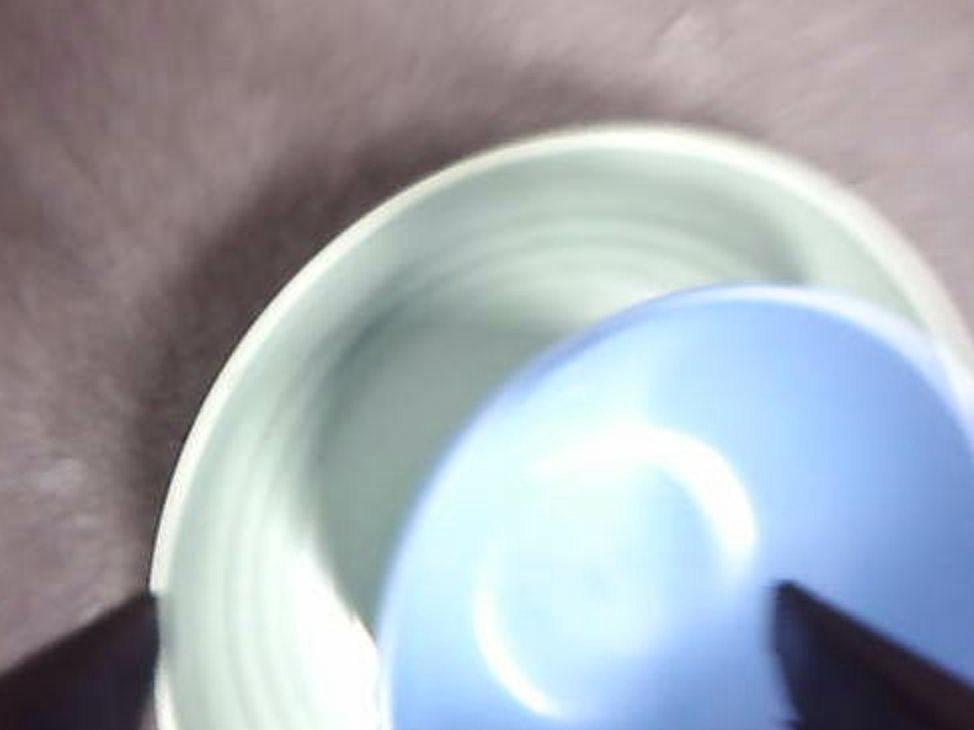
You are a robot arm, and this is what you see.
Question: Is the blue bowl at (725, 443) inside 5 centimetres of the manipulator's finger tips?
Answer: No

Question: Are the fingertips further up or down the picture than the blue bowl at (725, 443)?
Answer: Down

